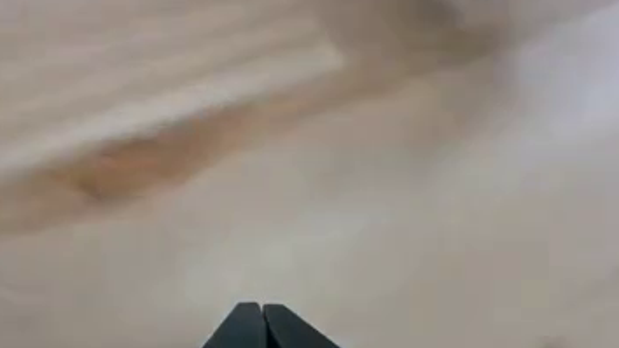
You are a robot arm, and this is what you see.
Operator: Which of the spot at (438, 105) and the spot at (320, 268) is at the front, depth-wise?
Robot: Between the spot at (438, 105) and the spot at (320, 268), the one that comes first in depth is the spot at (320, 268).
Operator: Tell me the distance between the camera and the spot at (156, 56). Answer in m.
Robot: The z-distance from the camera to the spot at (156, 56) is 0.153 meters.
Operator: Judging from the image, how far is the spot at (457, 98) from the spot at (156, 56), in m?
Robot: The direct distance between the spot at (457, 98) and the spot at (156, 56) works out to 0.094 meters.
